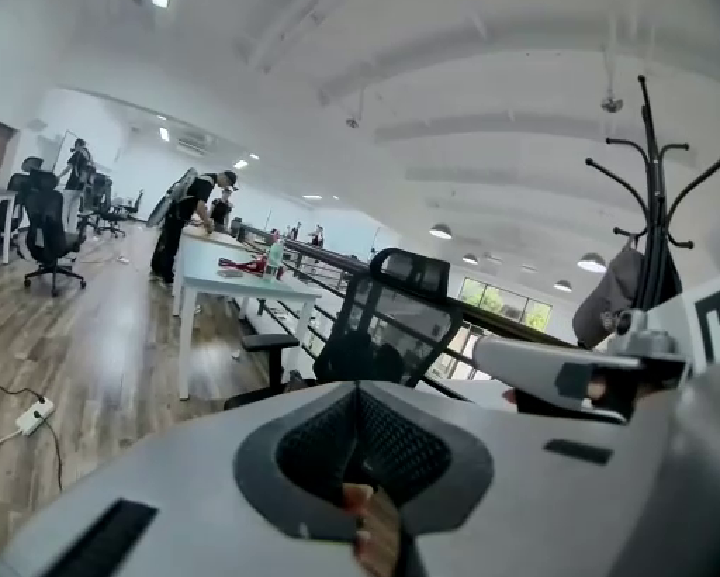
Between the surface at (428, 83) and the chair @ (397, 314), the one closer to the camera is the chair @ (397, 314).
The picture puts the surface at (308, 90) at a depth of 262 cm.
Between the surface at (269, 259) and the surface at (265, 382), the one lying at greater depth is the surface at (265, 382).
From the chair @ (397, 314) to the surface at (428, 83) it is 314 cm.
The front-to-back separation from the surface at (304, 328) back to the surface at (281, 131) is 140 cm.
The scene depth at the surface at (355, 94) is 247 cm.
The actual distance between the surface at (281, 131) and the surface at (308, 90) is close to 87 cm.
